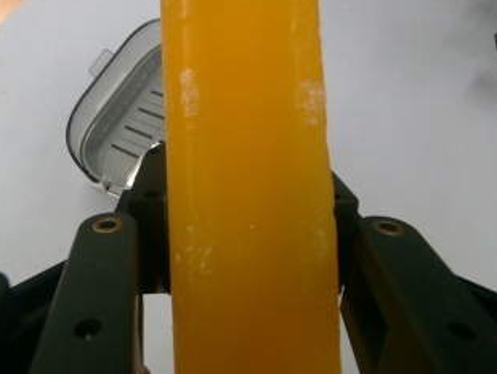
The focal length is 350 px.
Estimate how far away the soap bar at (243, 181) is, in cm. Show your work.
Physical span: about 3.5 cm
Edges: (169, 184), (329, 178)
Span in the image = sqrt((329 - 169)^2 + (184 - 178)^2) = 160 px
Distance = focal length * physical span / span in the image = 350 * 3.5 / 160 = 7.7 cm
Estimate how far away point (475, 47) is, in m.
0.287
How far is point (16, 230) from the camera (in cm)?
25.2
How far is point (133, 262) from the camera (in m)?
0.066
